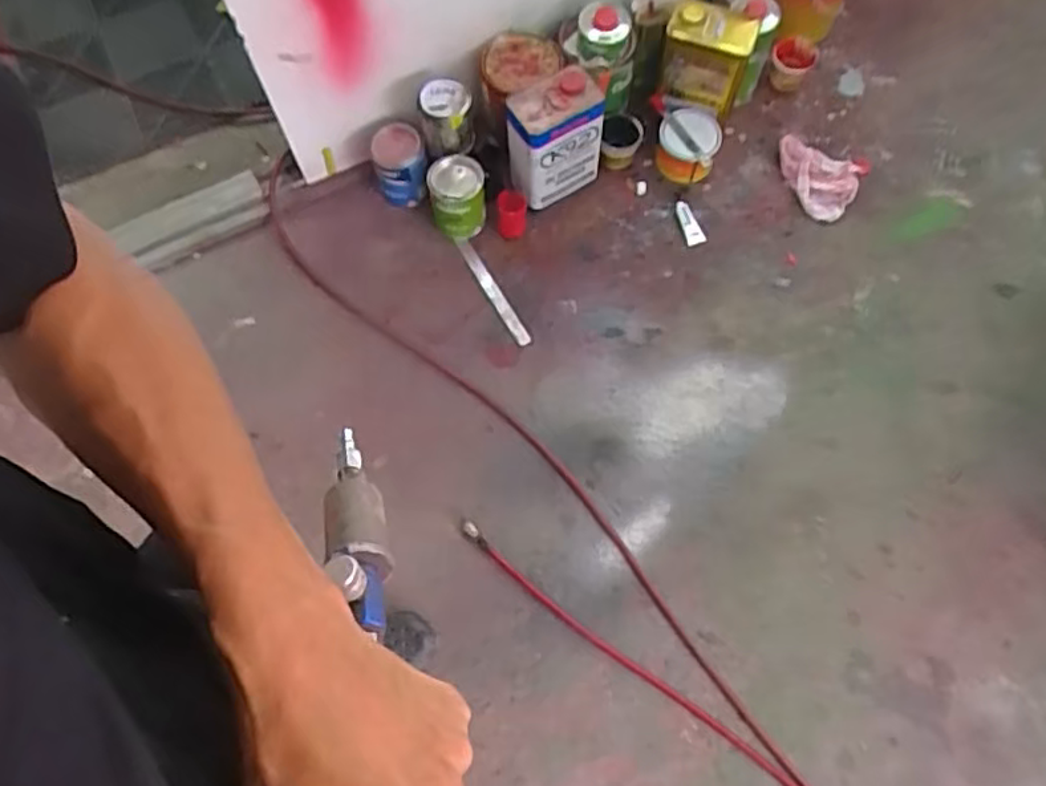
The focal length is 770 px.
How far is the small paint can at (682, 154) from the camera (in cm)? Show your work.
Opposite edges: (688, 107), (688, 184)
True size ≈ 16.2 cm
Size in the image = 184 - 107 = 77 px
Depth = focal length * true size / size in the image = 770 * 16.2 / 77 = 162.0 cm
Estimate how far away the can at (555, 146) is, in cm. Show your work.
Opposite edges: (553, 73), (552, 204)
True size ≈ 26.2 cm
Size in the image = sqrt((553 - 552)^2 + (204 - 73)^2) = 131 px
Depth = focal length * true size / size in the image = 770 * 26.2 / 131 = 154.0 cm
